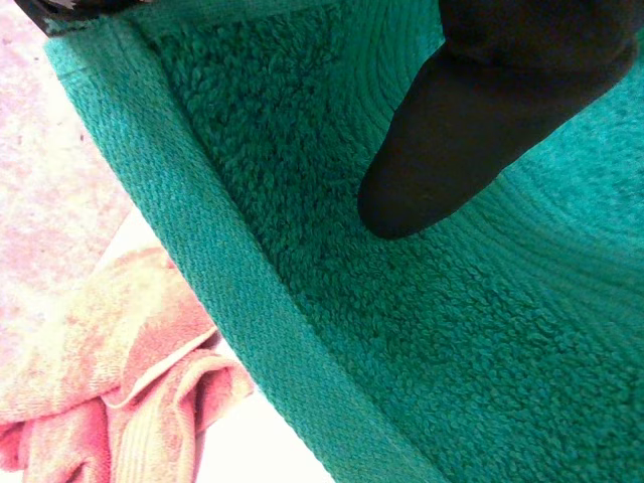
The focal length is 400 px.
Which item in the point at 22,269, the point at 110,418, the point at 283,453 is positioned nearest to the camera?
the point at 283,453

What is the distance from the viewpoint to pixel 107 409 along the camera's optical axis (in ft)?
0.950

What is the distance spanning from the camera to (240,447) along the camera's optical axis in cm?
21.7

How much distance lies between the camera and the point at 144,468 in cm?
24.0

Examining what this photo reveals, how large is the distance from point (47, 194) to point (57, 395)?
326mm

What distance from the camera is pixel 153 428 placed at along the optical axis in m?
0.246

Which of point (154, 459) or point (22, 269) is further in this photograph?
point (22, 269)

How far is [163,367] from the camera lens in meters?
0.263

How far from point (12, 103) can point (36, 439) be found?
1.284ft

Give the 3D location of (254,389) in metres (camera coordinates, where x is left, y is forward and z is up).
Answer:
(0.040, 0.230, -0.085)

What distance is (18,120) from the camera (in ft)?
1.543

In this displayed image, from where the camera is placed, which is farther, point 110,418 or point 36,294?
point 36,294

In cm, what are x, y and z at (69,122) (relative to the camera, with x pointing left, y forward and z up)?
(32.4, 50.2, 15.7)

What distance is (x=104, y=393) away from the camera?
11.32 inches

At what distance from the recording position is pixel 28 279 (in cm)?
52.0

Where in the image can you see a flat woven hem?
[221, 281]

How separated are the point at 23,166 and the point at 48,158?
2.9cm

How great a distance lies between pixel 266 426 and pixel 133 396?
0.349ft
